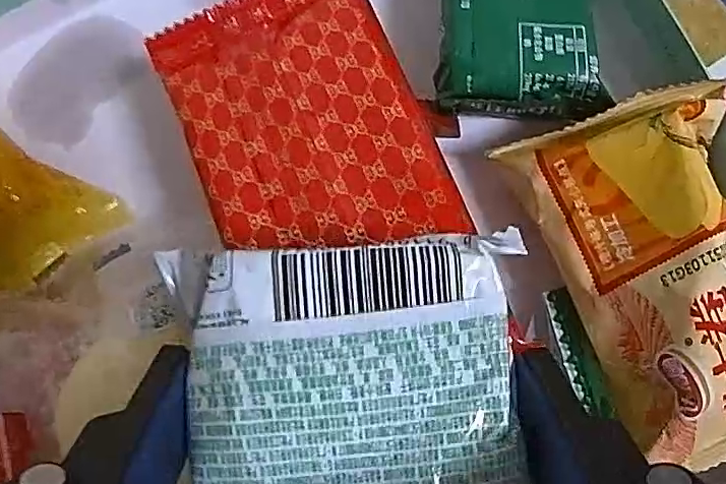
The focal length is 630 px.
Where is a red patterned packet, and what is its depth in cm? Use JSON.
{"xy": [300, 115], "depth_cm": 14.3}
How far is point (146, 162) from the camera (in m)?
0.18
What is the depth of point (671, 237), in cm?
12.3
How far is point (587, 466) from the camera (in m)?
0.08
